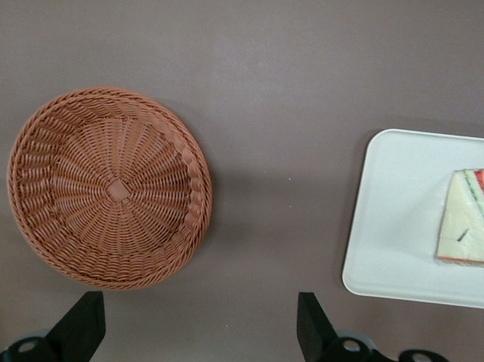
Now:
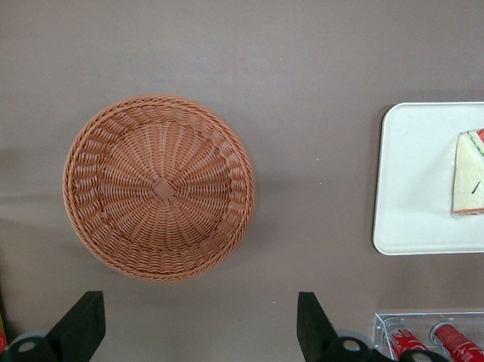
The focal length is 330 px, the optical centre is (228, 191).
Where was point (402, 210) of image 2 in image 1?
[378, 247]
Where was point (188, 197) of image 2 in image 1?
[142, 202]
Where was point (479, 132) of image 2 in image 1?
[477, 172]
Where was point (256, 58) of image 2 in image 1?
[232, 60]
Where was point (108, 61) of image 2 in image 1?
[73, 45]
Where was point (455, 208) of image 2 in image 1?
[439, 254]
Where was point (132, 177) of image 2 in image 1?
[86, 173]
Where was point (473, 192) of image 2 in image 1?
[459, 240]
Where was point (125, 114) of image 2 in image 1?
[80, 105]
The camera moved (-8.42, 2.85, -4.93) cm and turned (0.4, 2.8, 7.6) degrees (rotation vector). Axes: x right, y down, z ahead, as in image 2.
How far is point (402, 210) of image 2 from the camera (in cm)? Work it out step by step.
Same point in image 1: (378, 247)
Lens distortion: small
With the camera's turn undone = (378, 247) rotated by (-0.4, -2.8, -7.6) degrees = (365, 229)
Shift in x = 365 - 402 = -37 px
Pixels from centre = 365 - 228 = 137 px
Depth = (focal length * move right - pixels from centre * move ahead) / shift = (330 * (-8.42) - 137 * (-4.93)) / (-37) = (-2778.6 - (-675.41)) / (-37) = -2103.19 / (-37) = 56.8 cm
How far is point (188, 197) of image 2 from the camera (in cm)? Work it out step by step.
Same point in image 1: (142, 202)
Lens distortion: small
With the camera's turn undone = (142, 202) rotated by (-0.4, -2.8, -7.6) degrees = (127, 217)
Shift in x = 127 - 188 = -61 px
Pixels from centre = 127 - 228 = -101 px
Depth = (focal length * move right - pixels from centre * move ahead) / shift = (330 * (-8.42) - (-101) * (-4.93)) / (-61) = (-2778.6 - 497.93) / (-61) = -3276.53 / (-61) = 53.7 cm
